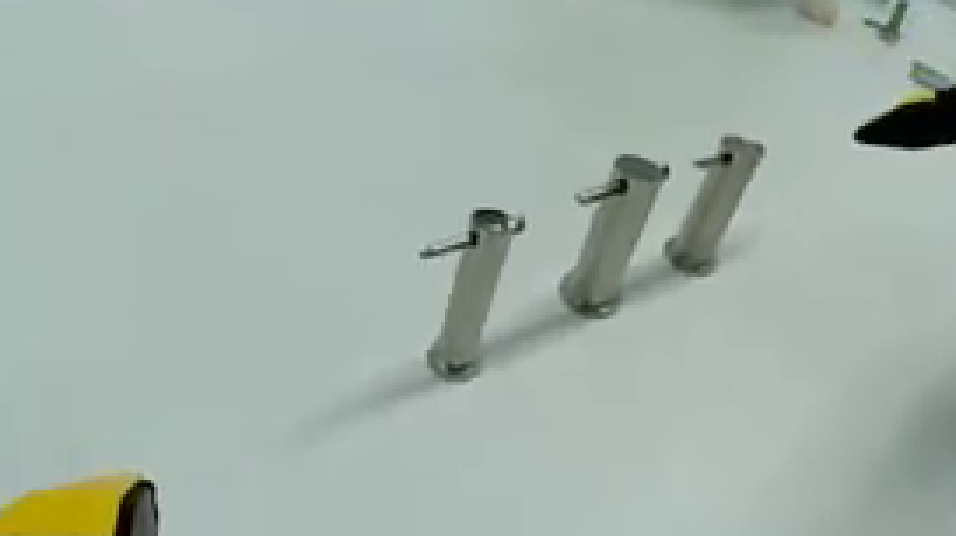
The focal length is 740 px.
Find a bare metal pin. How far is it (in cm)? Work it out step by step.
Location: (730, 169)
Edges: (683, 267), (740, 138)
Size in pixels = √((740 − 683)² + (267 − 138)²) = 141 px
True size ≈ 6.6 cm
Depth = focal length × true size ÷ size in pixels = 740 × 6.6 ÷ 141 = 34.6 cm
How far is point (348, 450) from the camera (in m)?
0.207
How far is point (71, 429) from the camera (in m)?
0.175
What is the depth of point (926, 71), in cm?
86.0
